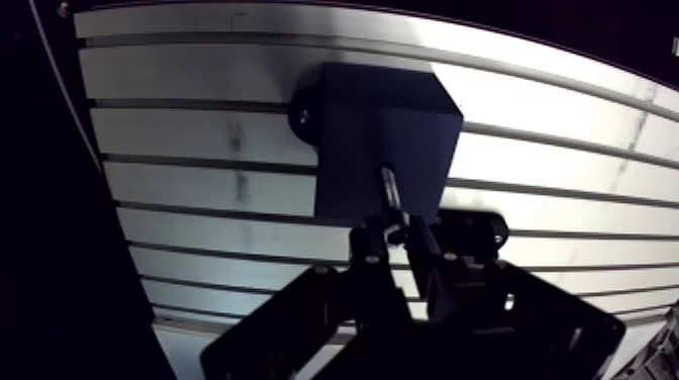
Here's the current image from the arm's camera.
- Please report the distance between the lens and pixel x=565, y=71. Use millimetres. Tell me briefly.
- Roughly 237 mm from the viewpoint.
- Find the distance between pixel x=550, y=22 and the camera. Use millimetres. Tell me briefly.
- The camera is 224 mm from pixel x=550, y=22.
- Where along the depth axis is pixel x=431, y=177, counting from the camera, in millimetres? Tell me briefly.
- About 212 mm from the camera.
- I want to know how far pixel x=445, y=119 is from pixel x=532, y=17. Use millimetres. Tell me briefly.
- They're about 125 mm apart.
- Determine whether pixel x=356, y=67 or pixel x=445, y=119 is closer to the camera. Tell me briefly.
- Closer: pixel x=445, y=119
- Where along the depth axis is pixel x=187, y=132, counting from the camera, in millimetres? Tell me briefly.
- 276 mm from the camera.
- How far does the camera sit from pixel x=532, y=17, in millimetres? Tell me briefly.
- Close to 224 mm.
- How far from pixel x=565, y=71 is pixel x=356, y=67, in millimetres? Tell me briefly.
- About 159 mm.
